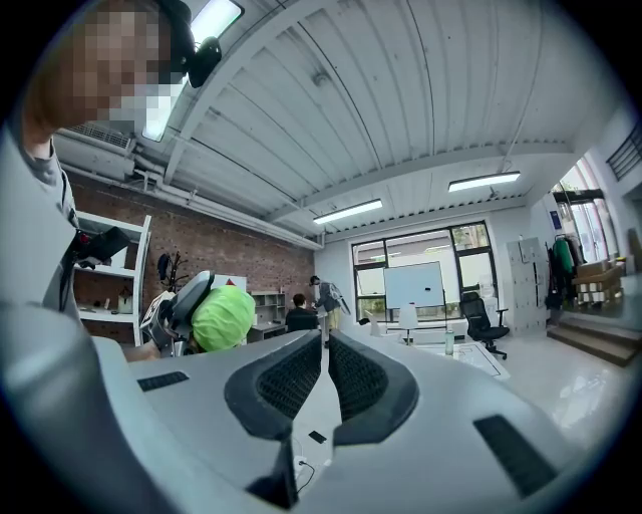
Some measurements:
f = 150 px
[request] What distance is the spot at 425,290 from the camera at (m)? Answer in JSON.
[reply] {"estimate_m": 2.658}
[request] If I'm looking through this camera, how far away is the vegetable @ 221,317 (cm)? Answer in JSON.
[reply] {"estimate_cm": 15.7}
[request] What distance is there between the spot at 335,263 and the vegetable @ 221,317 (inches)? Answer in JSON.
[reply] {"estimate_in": 163.9}
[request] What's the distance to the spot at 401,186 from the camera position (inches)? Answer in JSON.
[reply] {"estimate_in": 86.6}
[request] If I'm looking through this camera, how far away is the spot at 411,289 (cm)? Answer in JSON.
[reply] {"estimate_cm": 280.6}
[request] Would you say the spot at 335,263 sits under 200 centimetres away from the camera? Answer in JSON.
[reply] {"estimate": false}
